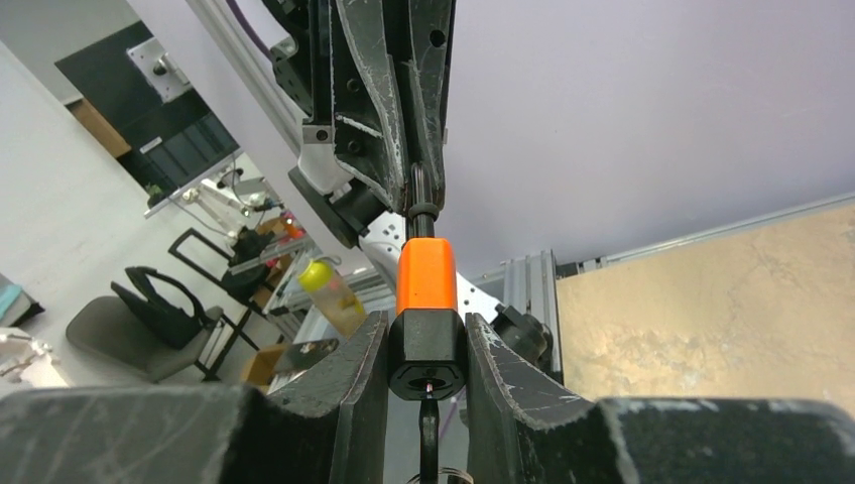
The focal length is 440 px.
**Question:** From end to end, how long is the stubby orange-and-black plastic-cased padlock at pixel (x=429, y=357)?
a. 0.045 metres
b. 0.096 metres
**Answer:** a

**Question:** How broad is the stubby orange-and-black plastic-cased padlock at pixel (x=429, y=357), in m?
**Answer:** 0.018 metres

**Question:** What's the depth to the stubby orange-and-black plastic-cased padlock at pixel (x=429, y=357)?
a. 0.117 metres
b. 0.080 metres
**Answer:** a

